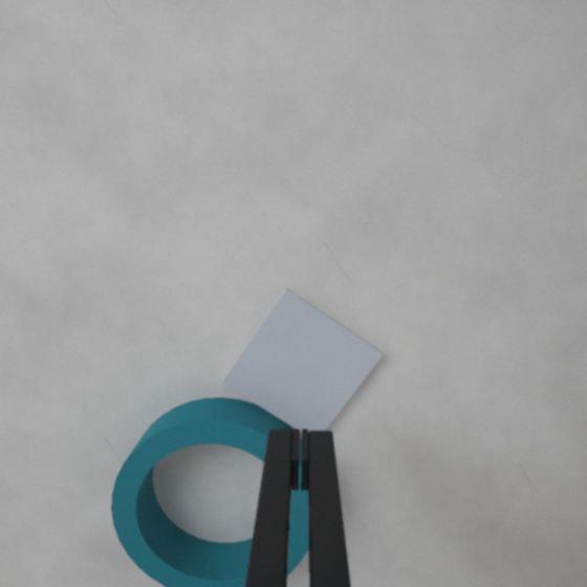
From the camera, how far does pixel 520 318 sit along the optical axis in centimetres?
20.7

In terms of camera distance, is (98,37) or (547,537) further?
(547,537)

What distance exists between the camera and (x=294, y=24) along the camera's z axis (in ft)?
0.59

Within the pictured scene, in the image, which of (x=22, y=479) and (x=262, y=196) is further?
(x=22, y=479)

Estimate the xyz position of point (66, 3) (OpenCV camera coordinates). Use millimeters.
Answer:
(-97, -124, 181)

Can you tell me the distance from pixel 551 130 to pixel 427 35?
0.07m

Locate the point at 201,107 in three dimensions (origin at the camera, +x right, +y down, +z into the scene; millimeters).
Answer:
(-41, -83, 189)

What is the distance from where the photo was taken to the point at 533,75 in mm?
184

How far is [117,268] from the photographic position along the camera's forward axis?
20.5 cm

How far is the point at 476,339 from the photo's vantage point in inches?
8.23

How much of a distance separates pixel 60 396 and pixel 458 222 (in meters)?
0.22

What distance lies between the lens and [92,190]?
0.20 meters

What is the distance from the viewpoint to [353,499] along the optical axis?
22.9 cm

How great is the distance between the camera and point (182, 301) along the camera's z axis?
0.21 metres

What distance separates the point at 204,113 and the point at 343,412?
15.9 centimetres

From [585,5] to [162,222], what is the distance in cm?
20.6

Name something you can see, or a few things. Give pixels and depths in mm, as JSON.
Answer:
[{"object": "tile", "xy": [302, 364], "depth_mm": 209}]
